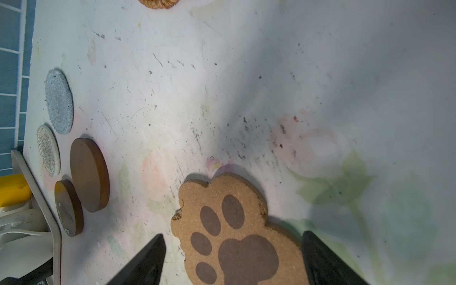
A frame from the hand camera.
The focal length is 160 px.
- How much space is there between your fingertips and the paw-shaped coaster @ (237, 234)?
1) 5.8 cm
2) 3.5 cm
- 2) 3.5 cm
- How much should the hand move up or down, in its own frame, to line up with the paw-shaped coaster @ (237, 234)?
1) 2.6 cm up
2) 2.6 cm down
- 2) 2.6 cm down
